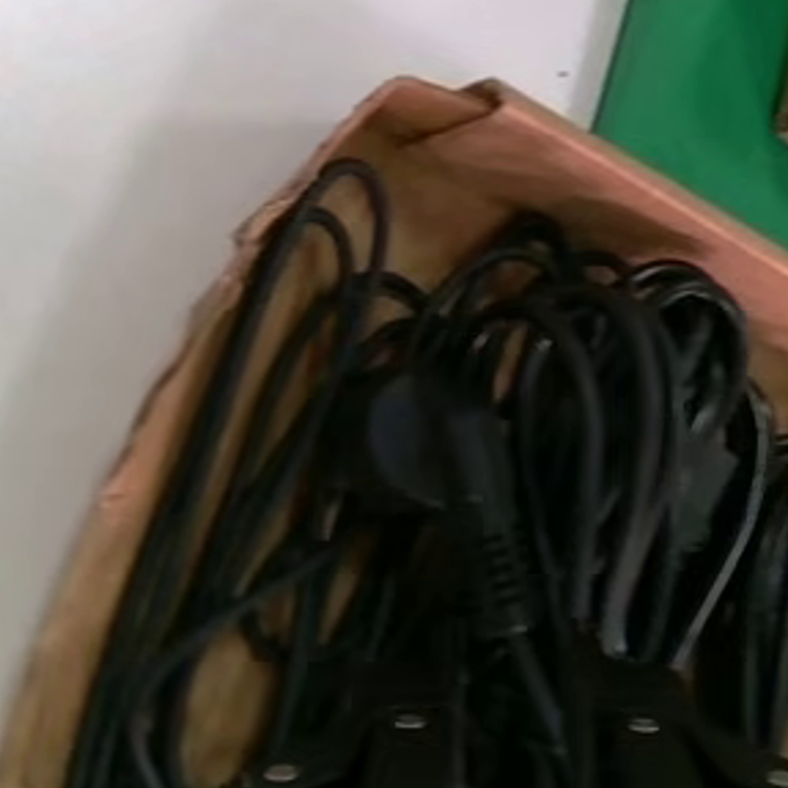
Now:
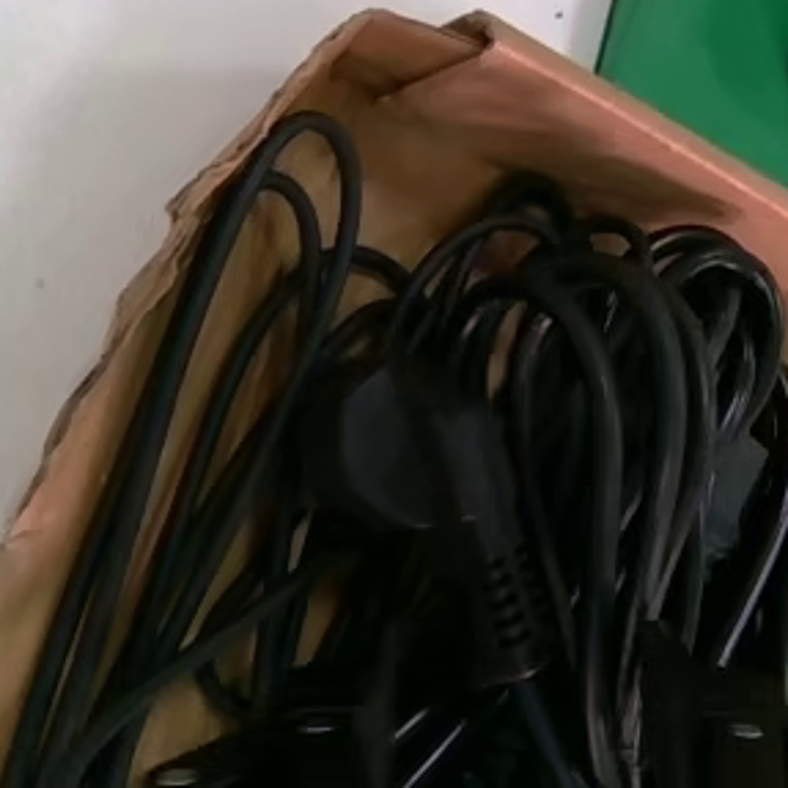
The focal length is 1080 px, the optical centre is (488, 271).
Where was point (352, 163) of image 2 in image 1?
[383, 201]
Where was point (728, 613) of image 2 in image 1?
[696, 599]
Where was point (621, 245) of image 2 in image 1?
[610, 276]
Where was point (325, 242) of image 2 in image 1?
[358, 267]
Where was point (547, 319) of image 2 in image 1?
[546, 338]
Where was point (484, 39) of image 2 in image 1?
[495, 102]
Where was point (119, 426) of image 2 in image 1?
[189, 412]
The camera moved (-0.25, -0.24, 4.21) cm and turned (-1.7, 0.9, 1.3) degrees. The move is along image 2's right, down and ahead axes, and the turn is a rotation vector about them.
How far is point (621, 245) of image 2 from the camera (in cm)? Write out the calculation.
Match in image 1: (610, 276)
Lens distortion: small
With the camera's turn undone = (610, 276) rotated by (1.7, -0.9, -1.3) degrees = (593, 241)
Parallax in x = 593 - 621 = -28 px
Pixels from centre = 593 - 488 = 105 px
Depth = (focal length * move right - pixels from centre * move ahead) / parallax = (1080 * (-0.25) - 105 * 4.21) / (-28) = (-270 - 442.05) / (-28) = -712.05 / (-28) = 25.4 cm
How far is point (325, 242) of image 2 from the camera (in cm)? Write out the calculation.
Match in image 1: (358, 267)
Lens distortion: small
With the camera's turn undone = (358, 267) rotated by (1.7, -0.9, -1.3) degrees = (340, 238)
Parallax in x = 340 - 325 = 15 px
Pixels from centre = 340 - 488 = -148 px
Depth = (focal length * move right - pixels from centre * move ahead) / parallax = (1080 * (-0.25) - (-148) * 4.21) / 15 = (-270 - (-623.08)) / 15 = 353.08 / 15 = 23.5 cm
